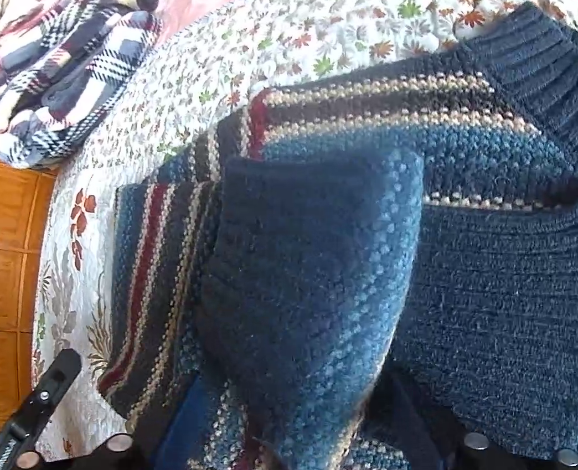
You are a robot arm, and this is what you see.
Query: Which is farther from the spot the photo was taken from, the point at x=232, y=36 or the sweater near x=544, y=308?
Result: The point at x=232, y=36
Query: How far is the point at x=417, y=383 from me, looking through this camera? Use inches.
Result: About 3.7 inches
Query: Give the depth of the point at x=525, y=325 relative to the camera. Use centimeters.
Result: About 8.2 centimeters
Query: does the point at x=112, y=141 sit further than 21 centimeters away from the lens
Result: Yes
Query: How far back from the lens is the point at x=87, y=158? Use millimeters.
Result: About 379 millimeters
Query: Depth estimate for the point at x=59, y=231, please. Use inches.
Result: About 16.8 inches
